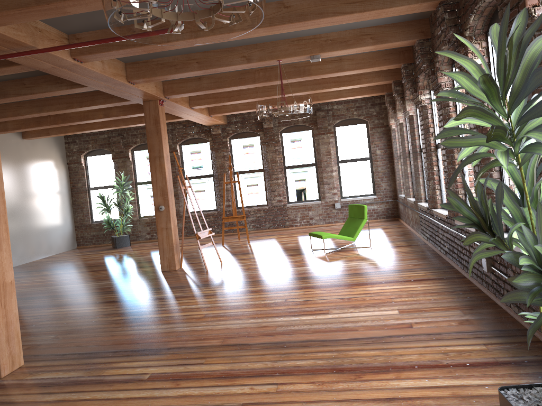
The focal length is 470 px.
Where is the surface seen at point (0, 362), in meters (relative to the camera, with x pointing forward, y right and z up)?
(4.06, -2.34, -1.57)

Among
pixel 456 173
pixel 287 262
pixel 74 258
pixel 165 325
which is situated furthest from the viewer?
pixel 74 258

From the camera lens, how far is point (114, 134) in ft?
44.6

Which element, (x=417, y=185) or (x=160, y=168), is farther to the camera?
(x=417, y=185)

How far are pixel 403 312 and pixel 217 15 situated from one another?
11.3 ft

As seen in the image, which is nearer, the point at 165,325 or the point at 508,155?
the point at 508,155

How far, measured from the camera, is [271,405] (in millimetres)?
3078

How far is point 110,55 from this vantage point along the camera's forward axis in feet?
18.2

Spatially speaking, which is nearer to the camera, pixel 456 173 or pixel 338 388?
pixel 456 173

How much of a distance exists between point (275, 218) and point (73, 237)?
6.01 meters

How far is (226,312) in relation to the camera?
5.39 metres

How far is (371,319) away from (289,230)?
8133 millimetres

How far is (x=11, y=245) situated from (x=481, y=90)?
11828 millimetres

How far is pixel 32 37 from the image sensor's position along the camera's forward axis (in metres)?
4.78

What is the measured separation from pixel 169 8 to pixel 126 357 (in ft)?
10.2

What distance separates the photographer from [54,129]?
38.9ft

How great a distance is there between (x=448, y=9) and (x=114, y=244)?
10649 millimetres

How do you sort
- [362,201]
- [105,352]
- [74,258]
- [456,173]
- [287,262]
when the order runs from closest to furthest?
[456,173] → [105,352] → [287,262] → [74,258] → [362,201]

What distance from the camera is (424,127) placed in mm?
7711

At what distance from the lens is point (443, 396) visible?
2.96 metres

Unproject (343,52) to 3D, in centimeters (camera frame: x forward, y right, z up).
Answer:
(658, 101, 181)

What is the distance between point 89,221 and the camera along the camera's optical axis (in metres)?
13.9

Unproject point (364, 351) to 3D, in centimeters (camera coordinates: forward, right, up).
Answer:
(382, 76, -138)
